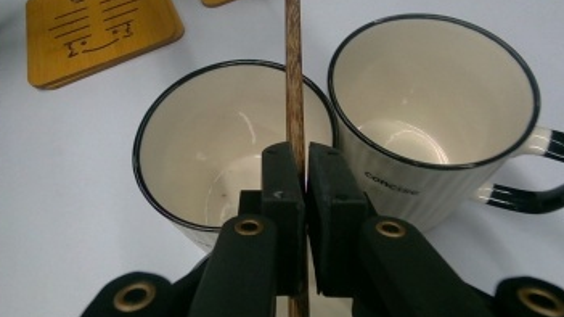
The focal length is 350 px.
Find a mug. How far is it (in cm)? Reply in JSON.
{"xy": [434, 92], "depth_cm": 20.0}
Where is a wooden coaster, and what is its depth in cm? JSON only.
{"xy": [103, 20], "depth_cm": 34.5}
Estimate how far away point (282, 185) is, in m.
0.080
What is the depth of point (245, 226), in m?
0.071
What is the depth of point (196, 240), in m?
0.144
